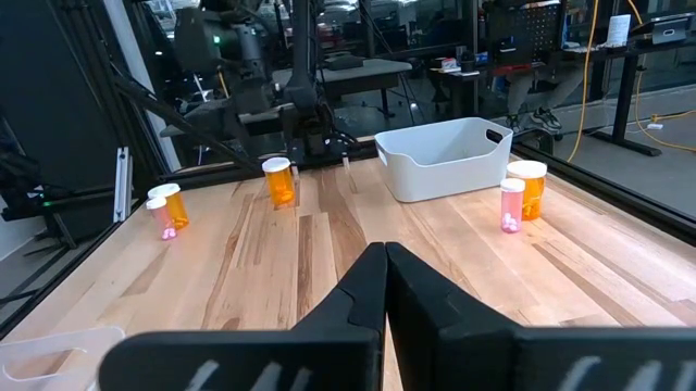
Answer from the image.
Taking the point where the gripper's fingers meet when closed as the origin, give the x, y, z location of the pink medicine bottle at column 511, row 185 in m along the camera axes, x right, y up, z backward.
(0.172, 0.031, -0.299)
